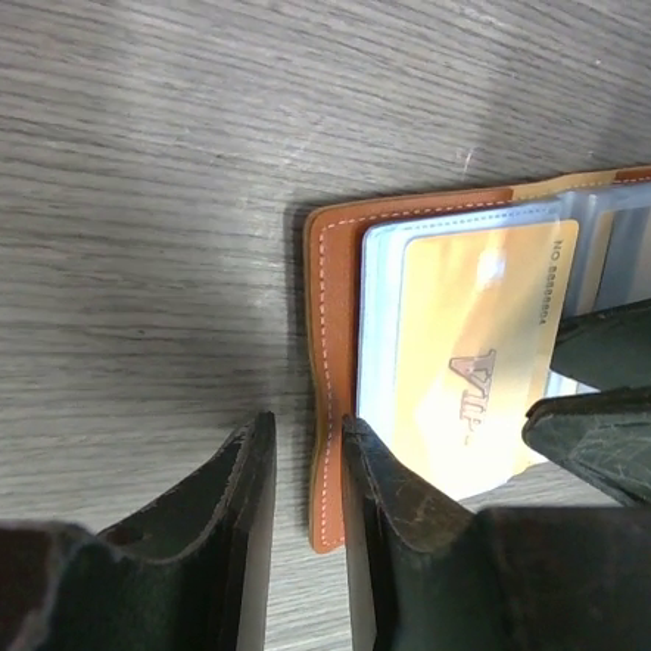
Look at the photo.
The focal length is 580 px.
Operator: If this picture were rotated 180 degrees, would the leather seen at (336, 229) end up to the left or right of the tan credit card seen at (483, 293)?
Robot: right
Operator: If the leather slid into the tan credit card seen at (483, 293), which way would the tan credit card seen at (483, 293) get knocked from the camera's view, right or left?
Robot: right
